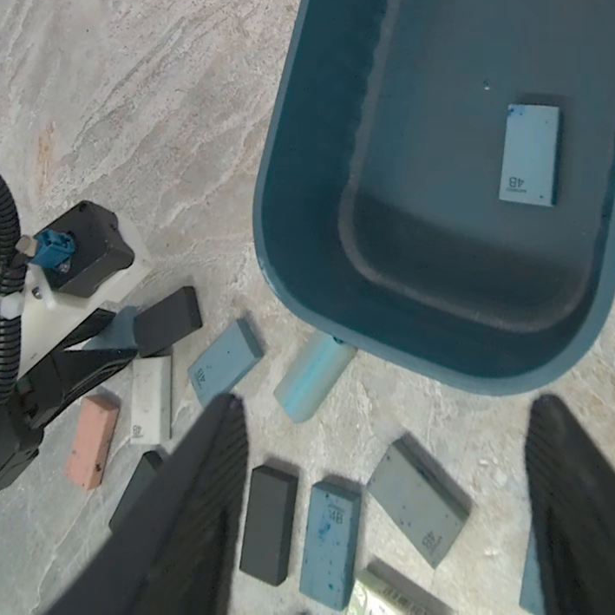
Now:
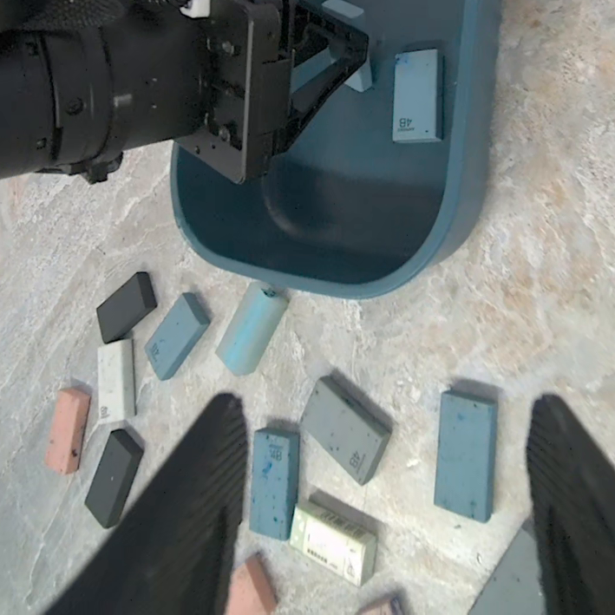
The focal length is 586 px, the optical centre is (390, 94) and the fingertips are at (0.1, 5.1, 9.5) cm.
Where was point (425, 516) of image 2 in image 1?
[503, 612]
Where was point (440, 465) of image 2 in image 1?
[526, 561]
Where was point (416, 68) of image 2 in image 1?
[533, 123]
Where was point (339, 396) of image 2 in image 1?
[413, 466]
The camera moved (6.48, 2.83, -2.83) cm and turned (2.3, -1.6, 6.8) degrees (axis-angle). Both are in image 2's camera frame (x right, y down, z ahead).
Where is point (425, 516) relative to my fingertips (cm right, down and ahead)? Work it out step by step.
Match in image 1: (503, 612)
Lens distortion: small
Corrected for the turn = (503, 612) rotated by (-2.3, 1.6, -6.8) degrees = (589, 640)
Disparity in x = 589 - 425 = 164 px
Pixels from centre = 589 - 390 = 199 px
Depth = (focal length * move right - pixels from centre * move ahead) / disparity = (586 * 6.48 - 199 * (-2.83)) / 164 = (3797.28 - (-563.17)) / 164 = 4360.45 / 164 = 26.6 cm
Right of the camera ~ 1.7 cm
Down from the camera ~ 17.9 cm
From the fingertips = (right, down, depth) - fingertips = (1.7, 17.9, 26.6) - (0.1, 5.1, 9.5) = (1.6, 12.8, 17.1) cm
Between the fingers? no
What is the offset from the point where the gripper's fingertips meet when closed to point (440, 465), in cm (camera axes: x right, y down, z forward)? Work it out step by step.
Match in image 1: (526, 561)
Lens distortion: small
Corrected for the turn = (526, 561) rotated by (-2.3, 1.6, -6.8) degrees = (606, 583)
Disparity in x = 606 - 440 = 166 px
Pixels from centre = 606 - 390 = 216 px
Depth = (focal length * move right - pixels from centre * move ahead) / disparity = (586 * 6.48 - 216 * (-2.83)) / 166 = (3797.28 - (-611.28)) / 166 = 4408.56 / 166 = 26.6 cm
Right of the camera ~ 2.3 cm
Down from the camera ~ 15.8 cm
From the fingertips = (right, down, depth) - fingertips = (2.3, 15.8, 26.6) - (0.1, 5.1, 9.5) = (2.2, 10.7, 17.1) cm
Between the fingers? no
